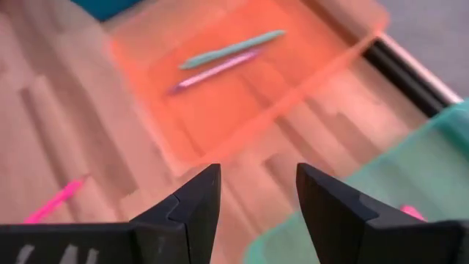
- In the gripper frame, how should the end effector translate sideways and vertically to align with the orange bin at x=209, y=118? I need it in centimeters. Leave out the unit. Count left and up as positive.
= 4.9, -3.3
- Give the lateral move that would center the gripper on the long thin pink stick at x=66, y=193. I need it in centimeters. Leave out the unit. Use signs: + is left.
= 22.6
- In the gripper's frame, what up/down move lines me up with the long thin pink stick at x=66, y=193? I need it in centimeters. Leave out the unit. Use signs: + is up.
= -11.8
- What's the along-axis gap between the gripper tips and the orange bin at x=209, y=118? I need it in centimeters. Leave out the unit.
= 19.2
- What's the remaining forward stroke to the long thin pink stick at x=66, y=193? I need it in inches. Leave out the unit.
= 5.9
